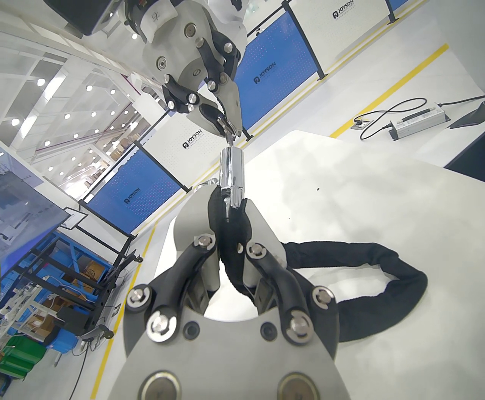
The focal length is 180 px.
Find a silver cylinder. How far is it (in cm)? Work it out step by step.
Position in the image: (231, 168)
Edge pixels: (219, 177), (244, 177)
Apparent span = 244 - 219 = 25 px
True span ~ 1.7 cm
Depth = focal length * true span / apparent span = 180 * 1.7 / 25 = 12.2 cm
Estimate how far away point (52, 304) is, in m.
1.896
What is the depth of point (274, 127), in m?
2.604
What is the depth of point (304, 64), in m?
2.614
